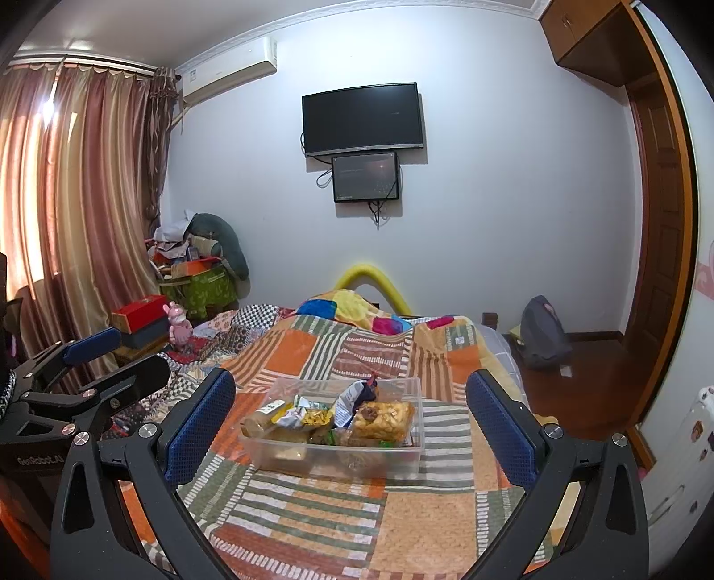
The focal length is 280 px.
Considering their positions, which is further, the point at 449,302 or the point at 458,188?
the point at 449,302

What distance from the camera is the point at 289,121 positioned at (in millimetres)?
1531

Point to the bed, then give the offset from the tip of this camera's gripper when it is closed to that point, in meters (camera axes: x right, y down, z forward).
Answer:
(401, 512), offset (0.063, 0.229, 0.128)

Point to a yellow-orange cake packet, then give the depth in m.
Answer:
[386,419], 0.313 m

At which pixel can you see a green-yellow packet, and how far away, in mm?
(312, 413), 363 mm

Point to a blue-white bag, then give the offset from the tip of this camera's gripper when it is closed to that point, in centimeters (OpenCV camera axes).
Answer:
(354,397), offset (0.6, 10.5, 23.8)

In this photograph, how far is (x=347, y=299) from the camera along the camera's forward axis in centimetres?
105.3

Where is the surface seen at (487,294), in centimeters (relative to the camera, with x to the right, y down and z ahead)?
(88.2, -1.2, 160.7)

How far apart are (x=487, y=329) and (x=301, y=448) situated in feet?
2.39

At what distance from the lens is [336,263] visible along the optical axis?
5.835 feet

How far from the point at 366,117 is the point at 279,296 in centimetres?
134.1

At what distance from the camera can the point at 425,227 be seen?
157.4 cm

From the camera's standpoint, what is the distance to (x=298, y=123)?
1.53m

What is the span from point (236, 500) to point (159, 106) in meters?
2.60

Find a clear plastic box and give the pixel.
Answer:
(404, 457)

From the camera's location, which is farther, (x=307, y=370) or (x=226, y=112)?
(x=226, y=112)

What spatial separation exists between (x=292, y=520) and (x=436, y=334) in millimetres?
681

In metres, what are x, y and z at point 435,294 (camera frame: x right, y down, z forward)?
(0.545, -0.009, 1.692)

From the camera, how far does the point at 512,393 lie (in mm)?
536

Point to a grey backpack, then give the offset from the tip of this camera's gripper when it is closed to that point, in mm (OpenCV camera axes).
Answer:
[542, 333], offset (1134, 181, 1190)

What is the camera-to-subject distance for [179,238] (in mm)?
1682

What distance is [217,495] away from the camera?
296 mm

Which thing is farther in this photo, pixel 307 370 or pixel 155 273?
pixel 155 273
